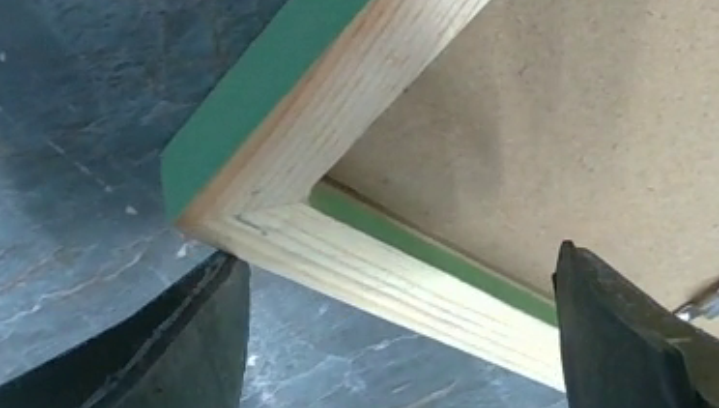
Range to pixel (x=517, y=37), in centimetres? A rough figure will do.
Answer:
~15 cm.
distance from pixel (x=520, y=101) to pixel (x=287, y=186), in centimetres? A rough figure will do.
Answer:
~5 cm.
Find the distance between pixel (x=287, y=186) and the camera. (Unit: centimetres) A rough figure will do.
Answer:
~14 cm.
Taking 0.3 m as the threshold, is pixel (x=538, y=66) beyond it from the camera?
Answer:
No.
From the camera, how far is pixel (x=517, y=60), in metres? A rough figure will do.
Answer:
~0.15 m.
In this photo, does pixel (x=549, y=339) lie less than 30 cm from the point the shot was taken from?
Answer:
Yes.
